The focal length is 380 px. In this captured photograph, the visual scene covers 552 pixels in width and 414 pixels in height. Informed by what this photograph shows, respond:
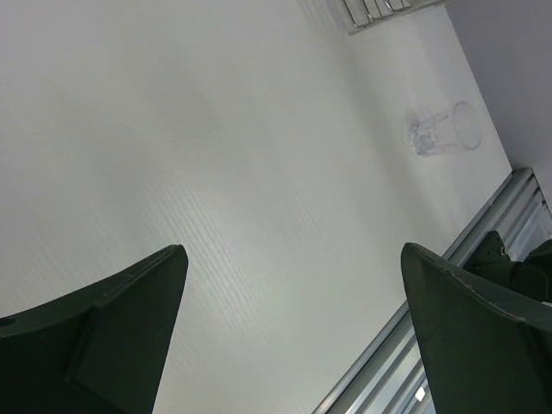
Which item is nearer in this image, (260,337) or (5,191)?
(5,191)

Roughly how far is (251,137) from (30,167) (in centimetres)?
18.4

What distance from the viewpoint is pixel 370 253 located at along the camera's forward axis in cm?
43.5

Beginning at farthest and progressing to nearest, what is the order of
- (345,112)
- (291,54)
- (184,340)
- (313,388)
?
1. (345,112)
2. (291,54)
3. (313,388)
4. (184,340)

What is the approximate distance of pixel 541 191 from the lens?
2.302 feet

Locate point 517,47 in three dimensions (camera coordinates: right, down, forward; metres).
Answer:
(0.406, -0.268, 0.609)

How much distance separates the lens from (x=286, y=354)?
1.171 feet

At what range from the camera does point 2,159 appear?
0.850 ft

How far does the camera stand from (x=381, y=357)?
0.422m

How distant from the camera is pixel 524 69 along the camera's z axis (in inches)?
24.34

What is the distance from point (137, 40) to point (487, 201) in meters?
0.561

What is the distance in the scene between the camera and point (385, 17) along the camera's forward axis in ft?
1.612

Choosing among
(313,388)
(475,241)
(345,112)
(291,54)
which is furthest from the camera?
(475,241)

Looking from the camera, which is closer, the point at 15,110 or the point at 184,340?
the point at 15,110

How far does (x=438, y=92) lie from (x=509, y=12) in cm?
19.9

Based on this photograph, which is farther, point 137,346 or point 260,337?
point 260,337

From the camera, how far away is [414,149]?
1.668 ft

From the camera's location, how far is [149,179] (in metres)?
0.310

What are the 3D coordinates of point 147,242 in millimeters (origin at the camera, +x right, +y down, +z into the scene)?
(-102, 28, 303)

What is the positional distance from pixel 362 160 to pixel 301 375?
249 mm

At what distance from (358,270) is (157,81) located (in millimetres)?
282

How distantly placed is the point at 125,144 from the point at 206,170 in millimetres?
70

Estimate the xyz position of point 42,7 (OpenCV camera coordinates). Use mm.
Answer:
(-174, -150, 285)
